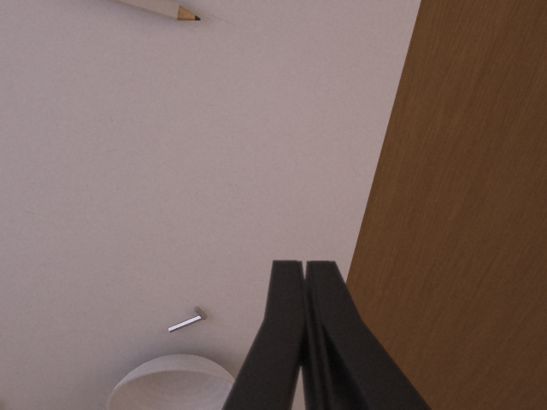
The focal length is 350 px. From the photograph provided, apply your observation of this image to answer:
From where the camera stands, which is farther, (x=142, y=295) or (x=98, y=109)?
(x=142, y=295)

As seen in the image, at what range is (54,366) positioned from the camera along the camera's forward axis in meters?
0.406

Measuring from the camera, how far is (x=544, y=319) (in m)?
1.843

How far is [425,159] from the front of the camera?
1.213 metres

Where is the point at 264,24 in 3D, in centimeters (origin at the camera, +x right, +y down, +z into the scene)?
(-0.6, -11.9, 23.1)

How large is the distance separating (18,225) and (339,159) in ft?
0.908

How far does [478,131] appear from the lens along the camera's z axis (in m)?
1.173

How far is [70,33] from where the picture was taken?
0.223 m

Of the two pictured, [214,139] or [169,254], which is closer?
[214,139]

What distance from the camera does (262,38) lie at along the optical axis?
23.6 centimetres

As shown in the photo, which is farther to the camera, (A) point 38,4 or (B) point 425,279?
(B) point 425,279

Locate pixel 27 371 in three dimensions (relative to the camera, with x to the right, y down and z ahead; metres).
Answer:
(-0.285, 0.194, 0.406)

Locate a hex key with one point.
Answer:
(189,321)

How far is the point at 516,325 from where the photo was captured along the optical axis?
6.059 ft

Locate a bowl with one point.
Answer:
(173, 385)

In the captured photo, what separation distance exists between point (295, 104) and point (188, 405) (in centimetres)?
40.9

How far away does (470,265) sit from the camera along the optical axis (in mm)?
1542

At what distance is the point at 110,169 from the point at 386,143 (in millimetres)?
1033

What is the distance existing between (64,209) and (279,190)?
7.10 inches
